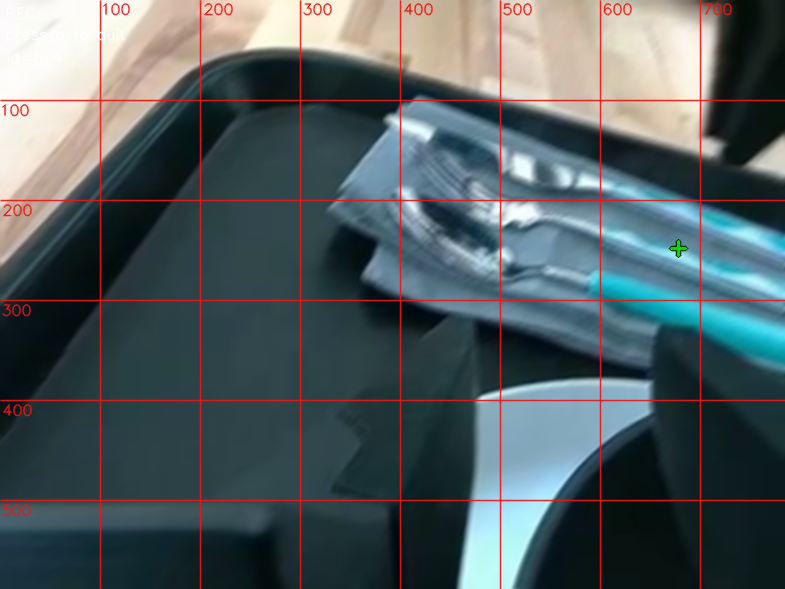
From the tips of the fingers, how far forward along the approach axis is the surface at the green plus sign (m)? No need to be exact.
0.23 m

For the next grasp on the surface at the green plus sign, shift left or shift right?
right

